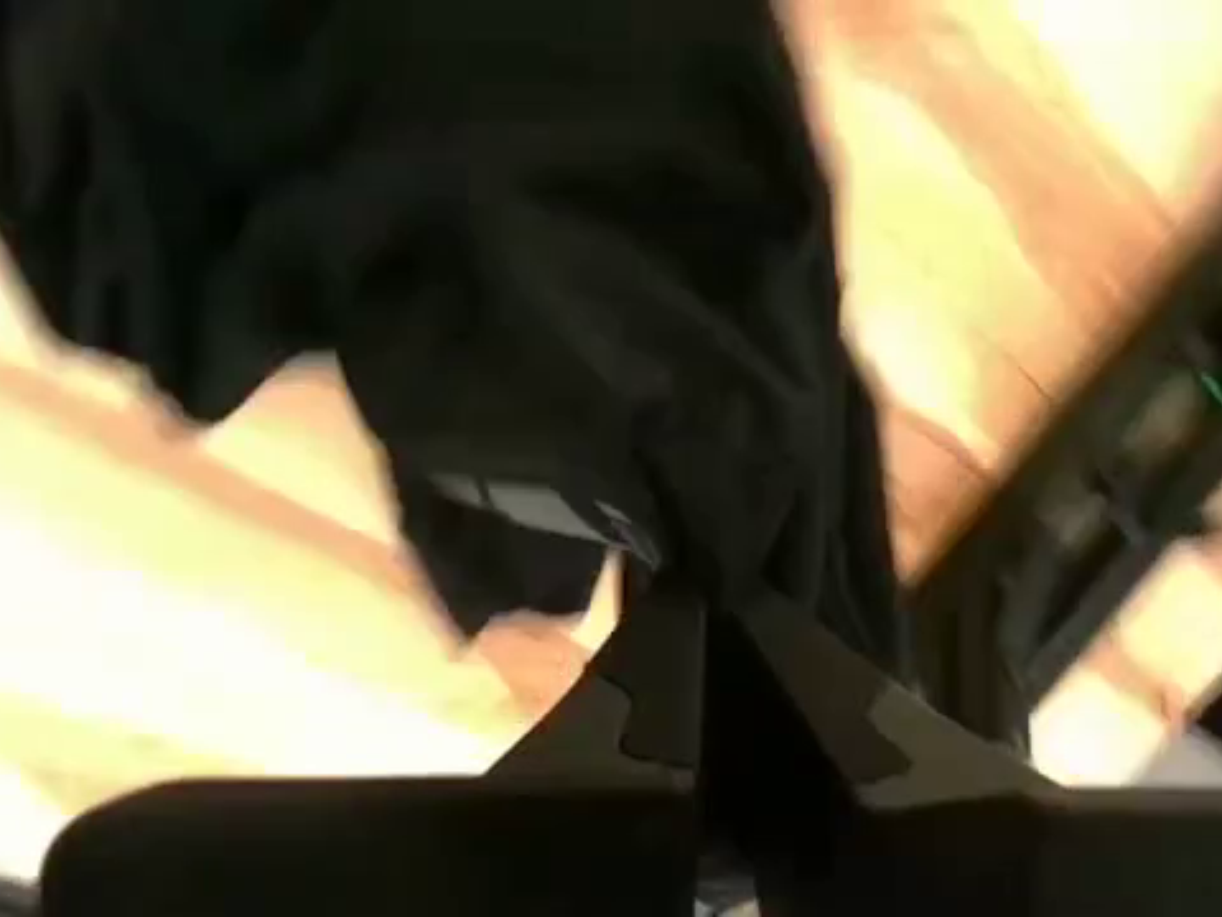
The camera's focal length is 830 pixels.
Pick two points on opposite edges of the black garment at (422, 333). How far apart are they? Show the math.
True size ≈ 20.1 cm
Opposite edges: (59, 333), (838, 333)
Apparent size = 838 - 59 = 779 px
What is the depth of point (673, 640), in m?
0.08
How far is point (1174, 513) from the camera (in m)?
0.31
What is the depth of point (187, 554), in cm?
21.8
